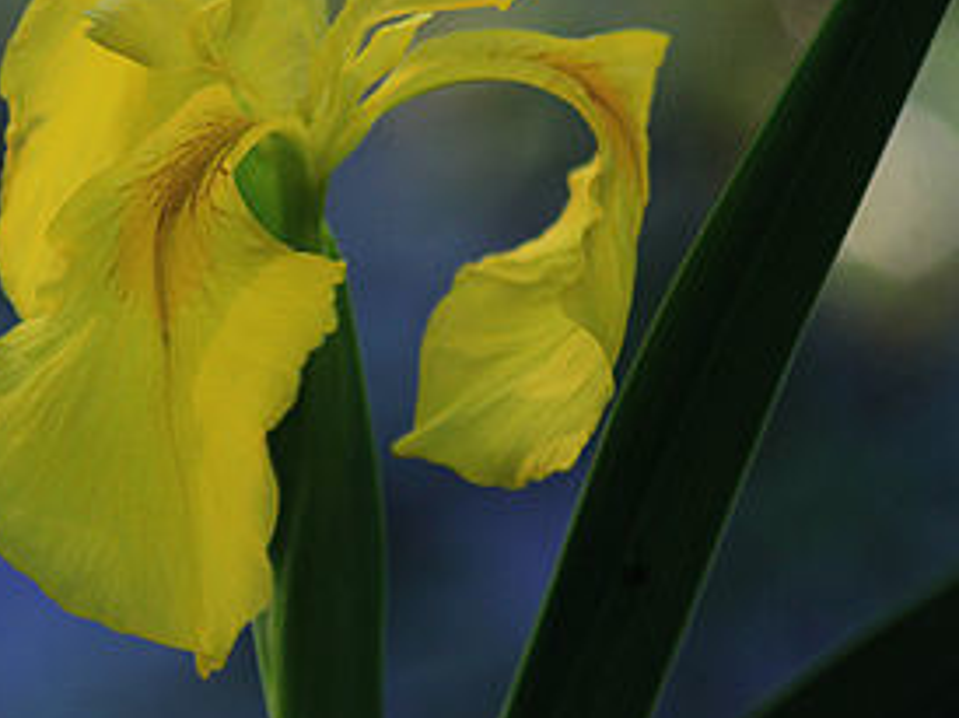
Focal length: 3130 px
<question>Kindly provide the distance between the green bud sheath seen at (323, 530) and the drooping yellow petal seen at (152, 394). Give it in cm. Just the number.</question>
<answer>2.8</answer>
